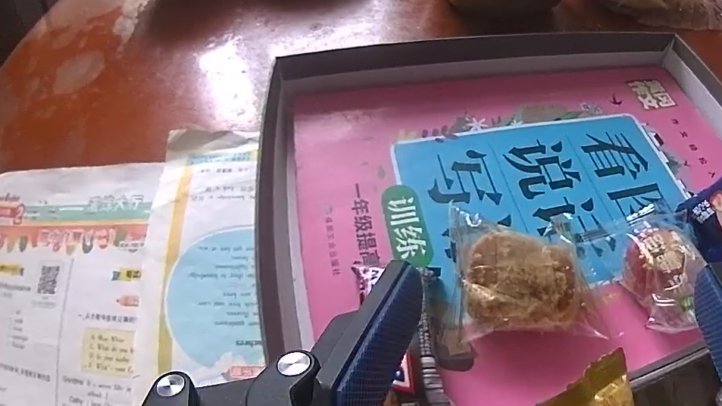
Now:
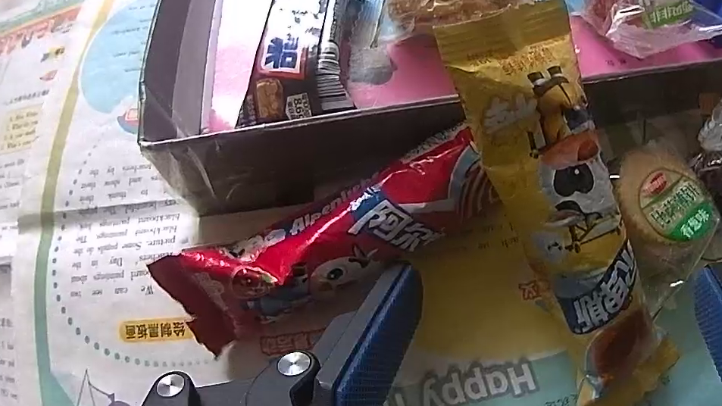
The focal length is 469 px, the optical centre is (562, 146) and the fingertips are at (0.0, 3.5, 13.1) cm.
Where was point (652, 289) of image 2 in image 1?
out of view
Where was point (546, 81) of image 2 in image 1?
out of view
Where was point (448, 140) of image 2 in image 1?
out of view
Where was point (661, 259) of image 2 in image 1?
out of view
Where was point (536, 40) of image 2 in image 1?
[602, 386]
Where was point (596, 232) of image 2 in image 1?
out of view
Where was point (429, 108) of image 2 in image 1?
out of view
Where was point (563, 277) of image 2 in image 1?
out of view
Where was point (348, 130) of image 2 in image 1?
out of view
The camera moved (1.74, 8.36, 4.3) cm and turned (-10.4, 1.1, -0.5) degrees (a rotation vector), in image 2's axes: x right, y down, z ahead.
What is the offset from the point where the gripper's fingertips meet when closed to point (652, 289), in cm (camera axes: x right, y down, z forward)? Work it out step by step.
In image 1: out of view, so can't triangulate
Estimated depth ≈ 13.2 cm
Right of the camera ≈ 2.6 cm
Down from the camera ≈ 4.2 cm
From the fingertips = (right, down, depth) - fingertips = (2.6, 4.2, 13.2) - (0.0, 3.5, 13.1) = (2.6, 0.7, 0.1) cm
Would the fingertips close on that exact spot? maybe
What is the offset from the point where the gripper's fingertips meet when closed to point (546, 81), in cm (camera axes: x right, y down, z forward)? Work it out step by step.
In image 1: out of view, so can't triangulate
Estimated depth ≈ 11.1 cm
Right of the camera = (x - centre x) * depth / focal length = (546 - 562) * 11.1 / 469 = -0.4 cm
Down from the camera = (y - centre y) * depth / focal length = (81 - 146) * 11.1 / 469 = -1.5 cm
From the fingertips = (right, down, depth) - fingertips = (-0.4, -1.5, 11.1) - (0.0, 3.5, 13.1) = (-0.4, -5.0, -2.0) cm
Would the fingertips close on that exact spot? no
